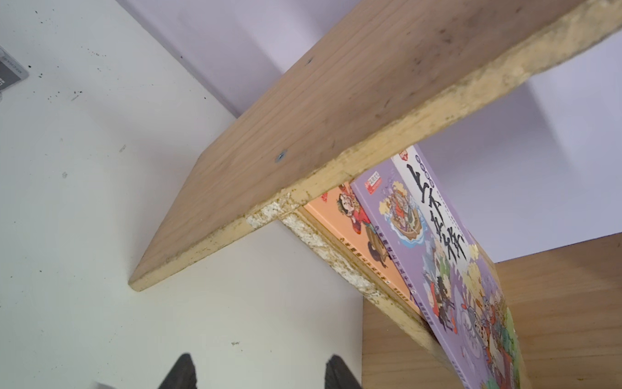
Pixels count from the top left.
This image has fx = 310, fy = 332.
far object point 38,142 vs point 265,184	point 38,142
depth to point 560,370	38.2cm
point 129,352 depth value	26.0cm
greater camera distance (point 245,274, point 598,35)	point 245,274
